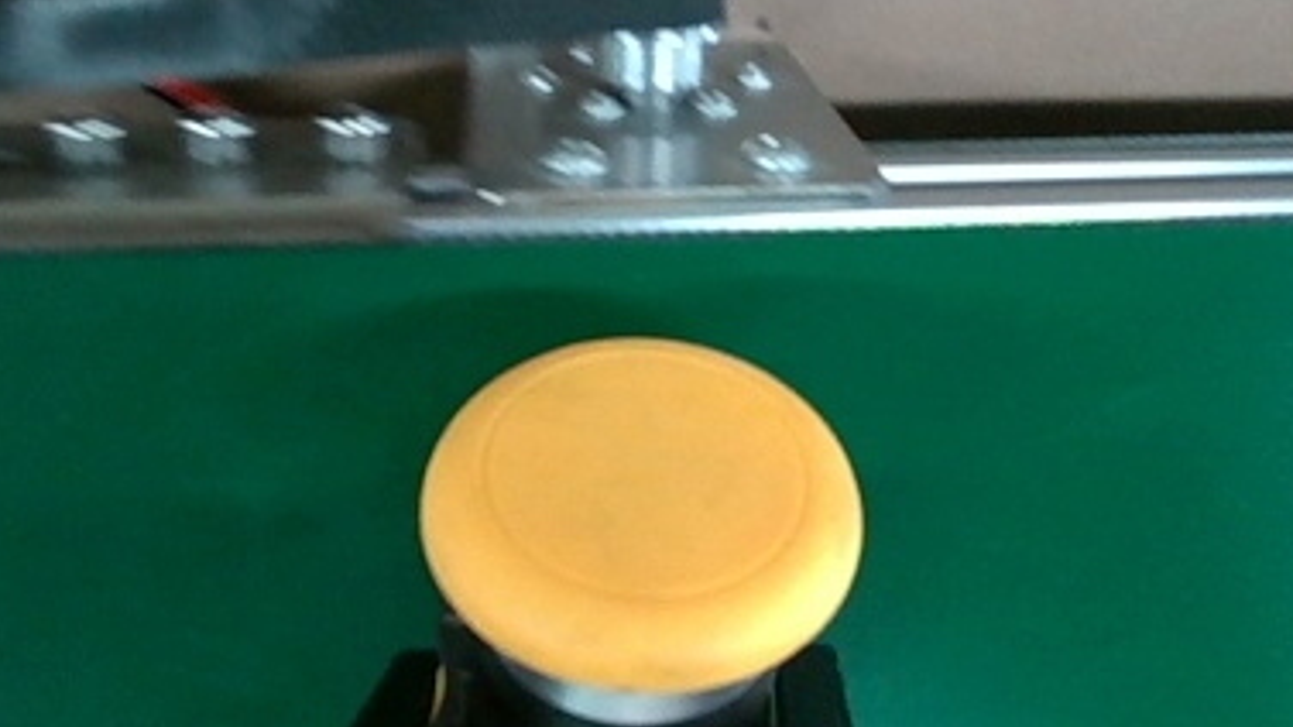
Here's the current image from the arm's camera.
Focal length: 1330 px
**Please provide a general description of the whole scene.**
A round, orange-yellow cap-like object is seen close to the camera, with dark gripper parts around its lower side. Behind it lies a plain green surface bordered by a shiny metal rail with a bolted plate. The background beyond the rail is blurred and partly beige.

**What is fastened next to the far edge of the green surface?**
A metal rail with a bolted metal plate runs along the far edge of the green surface.

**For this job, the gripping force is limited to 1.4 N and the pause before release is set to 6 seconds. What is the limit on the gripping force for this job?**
1.4 N

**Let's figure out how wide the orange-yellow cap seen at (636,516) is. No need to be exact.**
Looks like 4 cm.

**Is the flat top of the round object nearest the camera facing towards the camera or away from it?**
The flat top of the round object is facing towards the camera.

